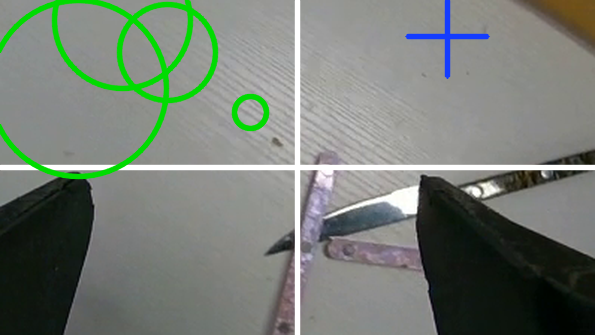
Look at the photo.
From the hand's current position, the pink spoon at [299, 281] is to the right.
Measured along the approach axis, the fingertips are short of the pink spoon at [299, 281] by 6cm.
